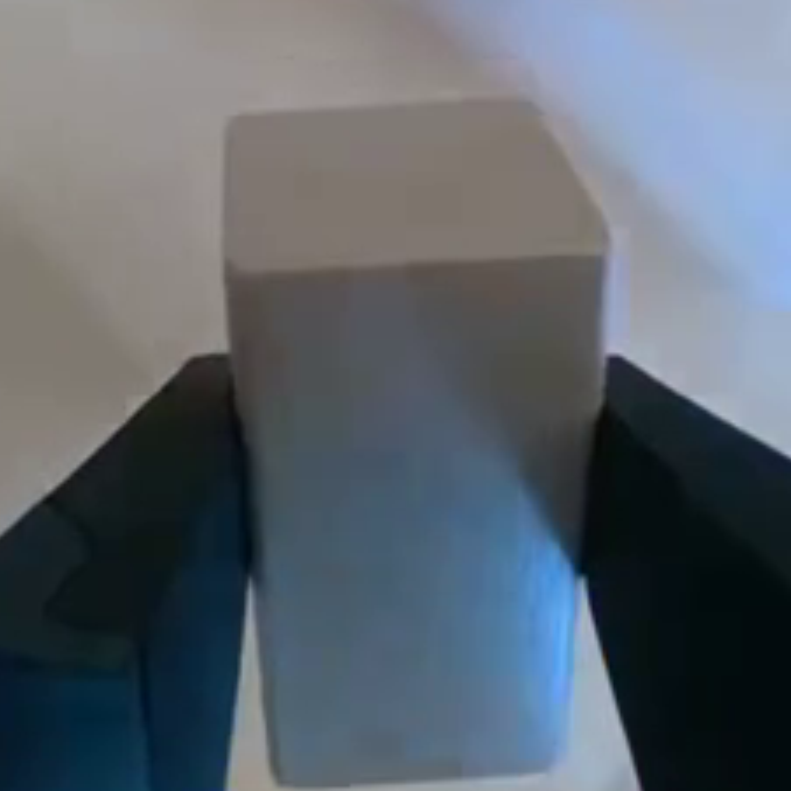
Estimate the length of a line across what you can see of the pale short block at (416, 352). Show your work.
Physical span ≈ 6.4 cm
Endpoints: (416, 106), (416, 782)
Span in the image = 782 - 106 = 676 px
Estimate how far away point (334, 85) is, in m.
0.237
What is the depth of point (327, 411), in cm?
9.0
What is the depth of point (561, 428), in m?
0.092
